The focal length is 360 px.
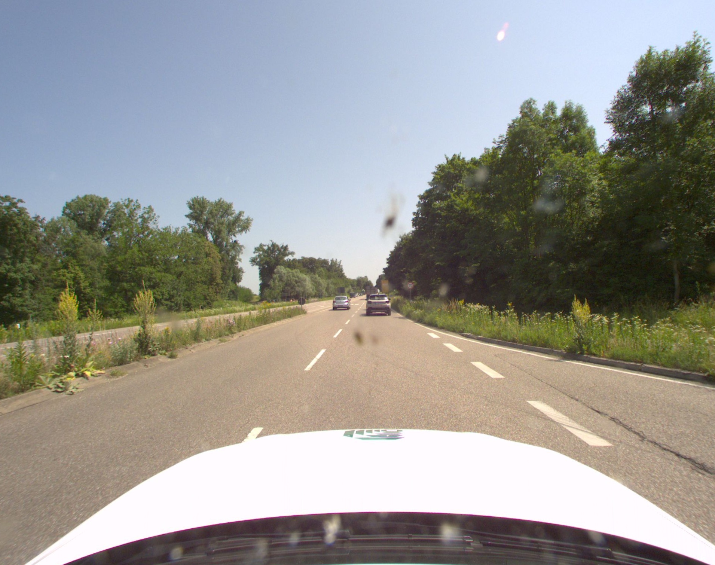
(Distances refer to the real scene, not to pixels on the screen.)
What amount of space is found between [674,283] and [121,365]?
1975cm

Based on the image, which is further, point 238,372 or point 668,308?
point 668,308

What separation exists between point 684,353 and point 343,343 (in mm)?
8289

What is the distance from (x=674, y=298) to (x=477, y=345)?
35.4ft

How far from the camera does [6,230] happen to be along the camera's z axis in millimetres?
54698

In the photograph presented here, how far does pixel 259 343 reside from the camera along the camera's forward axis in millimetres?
11848

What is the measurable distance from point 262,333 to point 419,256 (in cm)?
2222

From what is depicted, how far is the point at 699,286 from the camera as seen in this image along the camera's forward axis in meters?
13.9

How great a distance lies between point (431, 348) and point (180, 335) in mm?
6988

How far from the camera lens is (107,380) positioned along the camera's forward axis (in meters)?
6.79

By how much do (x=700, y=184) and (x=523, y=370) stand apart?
39.2 feet

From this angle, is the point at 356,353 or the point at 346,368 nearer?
the point at 346,368

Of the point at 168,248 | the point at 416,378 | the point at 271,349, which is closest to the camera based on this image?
the point at 416,378

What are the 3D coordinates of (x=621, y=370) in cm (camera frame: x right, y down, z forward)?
(517, 171, 690)

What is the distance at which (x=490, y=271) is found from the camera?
28.1m

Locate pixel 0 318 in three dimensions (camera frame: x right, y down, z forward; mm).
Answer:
(-51992, 5264, 54383)

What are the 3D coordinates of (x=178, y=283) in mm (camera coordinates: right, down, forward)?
(-28486, 282, 58701)

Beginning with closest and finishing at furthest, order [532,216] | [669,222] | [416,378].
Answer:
[416,378] < [669,222] < [532,216]

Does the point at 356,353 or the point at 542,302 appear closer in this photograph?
the point at 356,353

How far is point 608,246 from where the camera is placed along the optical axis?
16.1 metres

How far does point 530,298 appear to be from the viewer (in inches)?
776

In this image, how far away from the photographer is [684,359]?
20.8 ft

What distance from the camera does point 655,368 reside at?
6.64 m
